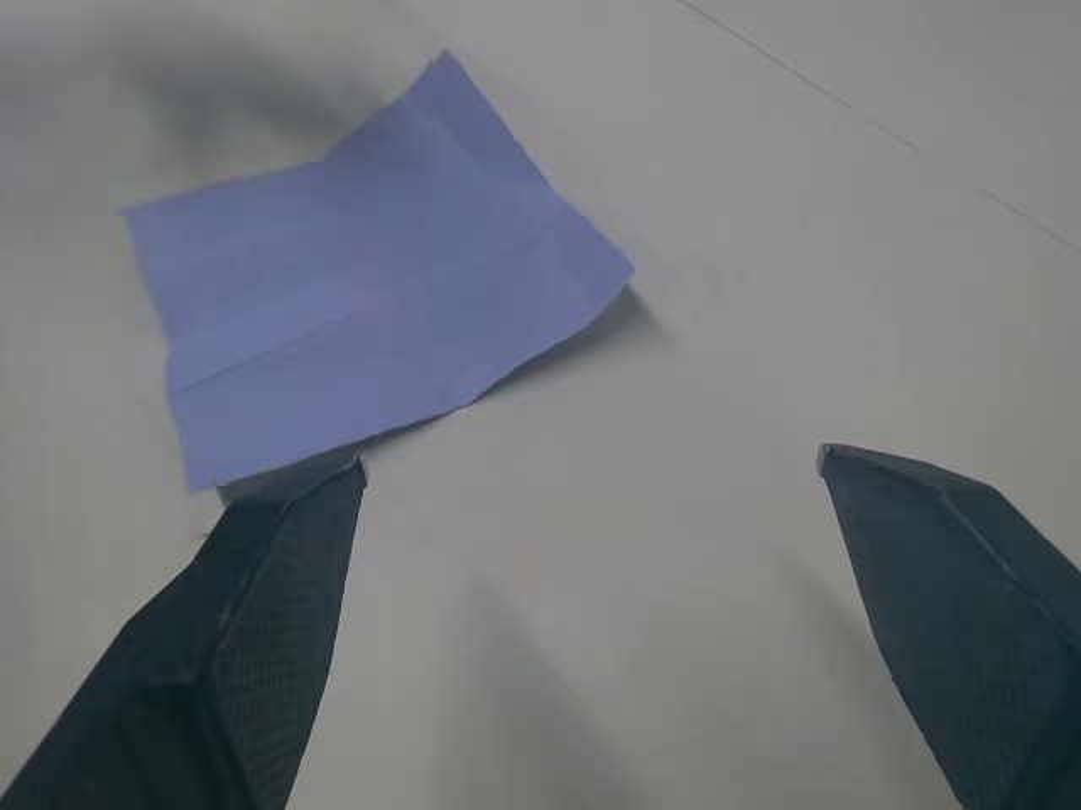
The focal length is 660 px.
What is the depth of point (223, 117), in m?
0.26
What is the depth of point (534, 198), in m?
0.23
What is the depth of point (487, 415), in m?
0.18
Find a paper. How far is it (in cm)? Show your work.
Position in the image: (347, 296)
Edges: (168, 370), (547, 184)
Apparent size = sqrt((547 - 168)^2 + (370 - 184)^2) = 422 px
True size: about 13.5 cm
Distance = focal length * true size / apparent size = 660 * 13.5 / 422 = 21.1 cm
